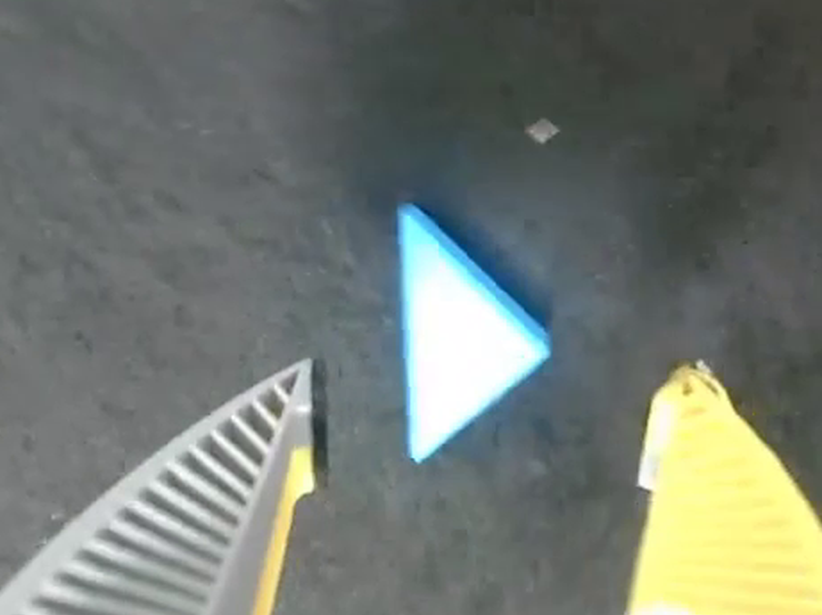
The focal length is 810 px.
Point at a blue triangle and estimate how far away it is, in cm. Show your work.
Location: (457, 336)
Opposite edges: (402, 332), (545, 325)
Span in pixels = √((545 − 402)² + (332 − 325)²) = 143 px
Real span ≈ 2.6 cm
Depth = focal length × real span / span in pixels = 810 × 2.6 / 143 = 14.7 cm
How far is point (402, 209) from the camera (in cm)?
14.4
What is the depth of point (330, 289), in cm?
15.1
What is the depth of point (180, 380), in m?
0.16
